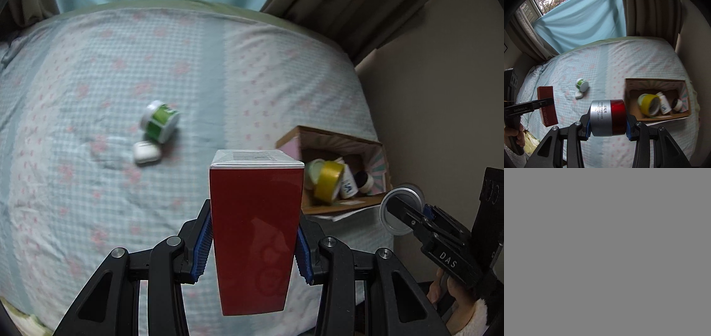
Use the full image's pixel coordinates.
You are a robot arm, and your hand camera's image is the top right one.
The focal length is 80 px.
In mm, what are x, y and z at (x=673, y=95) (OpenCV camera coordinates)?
(353, 37, 313)

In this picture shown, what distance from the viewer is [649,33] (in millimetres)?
575

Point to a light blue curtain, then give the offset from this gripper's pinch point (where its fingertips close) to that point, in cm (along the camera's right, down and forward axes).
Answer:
(581,26), offset (-31.3, -79.4, 57.3)

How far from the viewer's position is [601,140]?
326 mm

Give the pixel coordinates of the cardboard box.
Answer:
(656,117)

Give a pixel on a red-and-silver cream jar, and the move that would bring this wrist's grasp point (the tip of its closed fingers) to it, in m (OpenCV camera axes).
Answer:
(608, 117), offset (0.000, -0.003, -0.045)

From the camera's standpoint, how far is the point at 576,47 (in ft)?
2.476

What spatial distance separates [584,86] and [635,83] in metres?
0.284

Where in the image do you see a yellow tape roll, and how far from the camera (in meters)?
(647, 103), 0.274 meters

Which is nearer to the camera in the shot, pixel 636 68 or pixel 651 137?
pixel 651 137

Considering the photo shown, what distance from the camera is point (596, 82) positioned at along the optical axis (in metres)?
0.484

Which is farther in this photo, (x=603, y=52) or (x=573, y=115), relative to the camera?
(x=603, y=52)

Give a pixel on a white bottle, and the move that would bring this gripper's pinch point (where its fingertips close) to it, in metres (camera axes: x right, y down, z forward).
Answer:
(664, 103), offset (0.256, 0.033, 0.153)

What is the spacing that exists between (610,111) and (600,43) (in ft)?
2.328

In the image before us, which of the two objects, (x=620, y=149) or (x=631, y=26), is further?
(x=631, y=26)

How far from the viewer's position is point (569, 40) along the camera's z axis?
2.892 feet

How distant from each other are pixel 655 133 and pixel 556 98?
0.636 meters

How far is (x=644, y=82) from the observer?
0.317 meters

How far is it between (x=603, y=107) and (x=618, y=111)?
19mm

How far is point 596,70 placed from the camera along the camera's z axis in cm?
52.6

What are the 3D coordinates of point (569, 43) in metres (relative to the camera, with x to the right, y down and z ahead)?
(-0.564, -0.656, 0.935)

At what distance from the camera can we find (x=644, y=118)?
0.838 feet
